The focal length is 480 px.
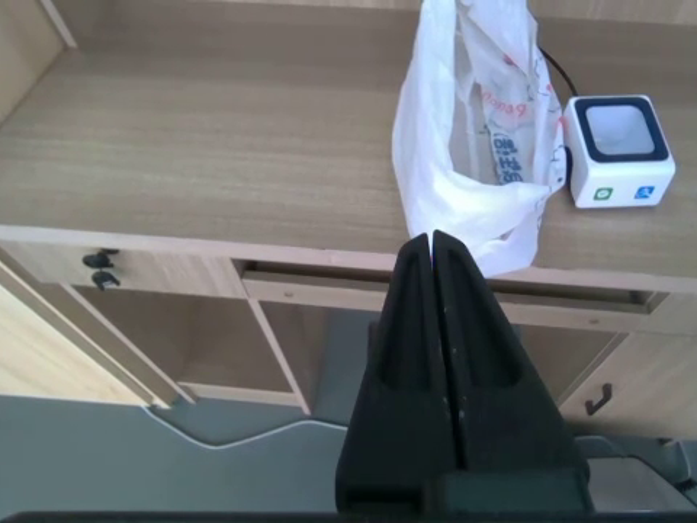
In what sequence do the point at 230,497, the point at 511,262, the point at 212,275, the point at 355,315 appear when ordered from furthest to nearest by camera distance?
the point at 355,315, the point at 230,497, the point at 212,275, the point at 511,262

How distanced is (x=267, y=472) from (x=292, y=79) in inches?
33.54

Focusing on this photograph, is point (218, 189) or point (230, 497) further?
point (230, 497)

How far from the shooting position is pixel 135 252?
1.885 ft

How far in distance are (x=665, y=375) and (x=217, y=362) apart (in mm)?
873

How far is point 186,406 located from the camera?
1195 millimetres

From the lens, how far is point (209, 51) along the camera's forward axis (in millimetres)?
716

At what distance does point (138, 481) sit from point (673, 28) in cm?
135.8

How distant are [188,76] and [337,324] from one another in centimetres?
75.4

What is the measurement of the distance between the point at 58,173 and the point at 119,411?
2.664 ft

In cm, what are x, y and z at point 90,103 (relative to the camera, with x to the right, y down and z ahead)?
(-33.5, -20.5, 65.1)

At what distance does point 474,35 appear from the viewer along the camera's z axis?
0.60 meters

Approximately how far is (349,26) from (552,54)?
12.14 inches

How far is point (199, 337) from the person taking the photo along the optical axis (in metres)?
1.11

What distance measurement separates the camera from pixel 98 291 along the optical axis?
0.77 metres

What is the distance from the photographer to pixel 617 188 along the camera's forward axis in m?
0.49

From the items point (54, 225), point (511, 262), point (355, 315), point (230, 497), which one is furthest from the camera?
point (355, 315)

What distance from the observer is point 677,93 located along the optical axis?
0.62m

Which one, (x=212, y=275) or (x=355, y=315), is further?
(x=355, y=315)

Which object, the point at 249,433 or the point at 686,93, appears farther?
the point at 249,433

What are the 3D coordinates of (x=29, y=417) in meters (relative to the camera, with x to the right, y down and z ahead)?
(-0.771, 0.380, 1.207)

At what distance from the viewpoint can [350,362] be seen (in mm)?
1215

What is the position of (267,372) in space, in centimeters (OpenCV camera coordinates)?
(-17.9, 25.2, 108.7)
